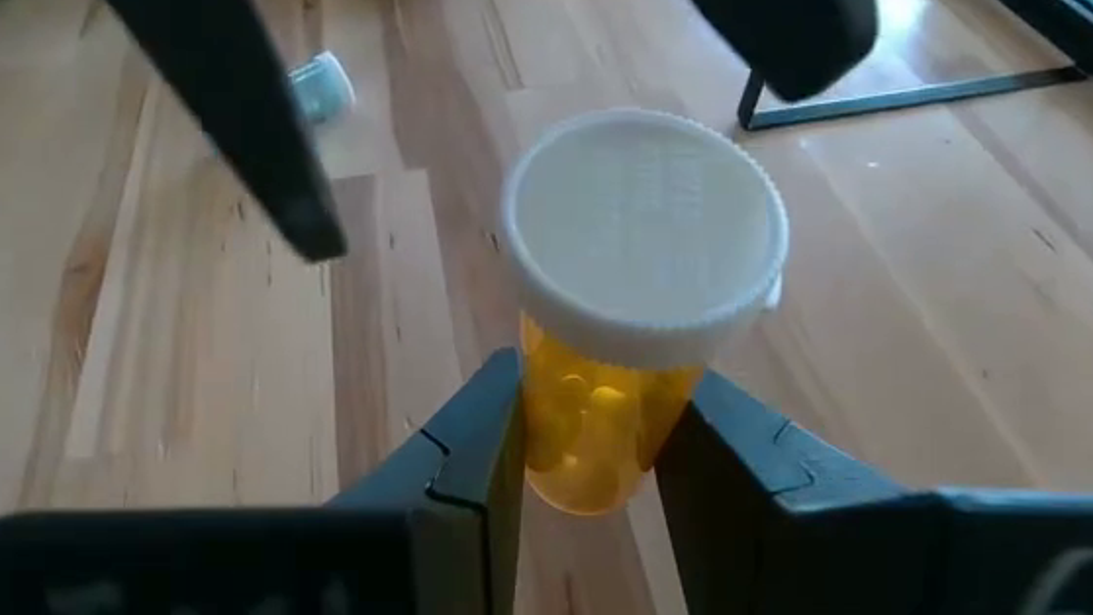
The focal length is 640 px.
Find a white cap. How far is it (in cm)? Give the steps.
Position in the image: (643, 208)
Endpoints: (502, 238), (786, 238)
Size in the image = 786 - 502 = 284 px
Actual size ≈ 2.6 cm
Distance from the camera = focal length × actual size / size in the image = 640 × 2.6 / 284 = 5.9 cm
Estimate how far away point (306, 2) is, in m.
0.366
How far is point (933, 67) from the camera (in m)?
0.342
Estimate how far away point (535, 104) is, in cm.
31.5
